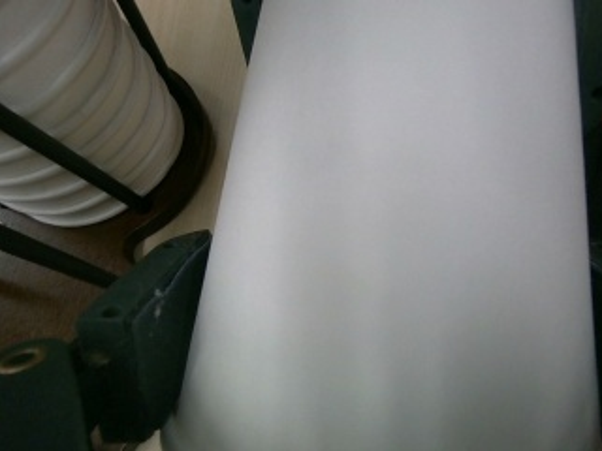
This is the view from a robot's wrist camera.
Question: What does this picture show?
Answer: A large, smooth white object fills most of a close-up view, with dark green gripper-like parts beside it and a ridged white object behind dark bars at the upper left.

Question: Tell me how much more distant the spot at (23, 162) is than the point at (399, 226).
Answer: Roughly 8.9 cm

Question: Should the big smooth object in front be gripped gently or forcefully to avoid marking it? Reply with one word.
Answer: Gently

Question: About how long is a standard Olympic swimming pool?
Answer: 50 metres

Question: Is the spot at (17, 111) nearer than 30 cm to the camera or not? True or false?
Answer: True

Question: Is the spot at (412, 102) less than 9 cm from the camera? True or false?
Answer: True

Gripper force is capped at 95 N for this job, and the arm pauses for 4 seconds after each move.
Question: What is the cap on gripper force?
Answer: The gripper force is capped at 95 N.

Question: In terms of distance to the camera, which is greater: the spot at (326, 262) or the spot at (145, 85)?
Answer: The spot at (145, 85)

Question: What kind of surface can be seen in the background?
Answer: There is a pale, wood-like surface with a darker brown area next to it.

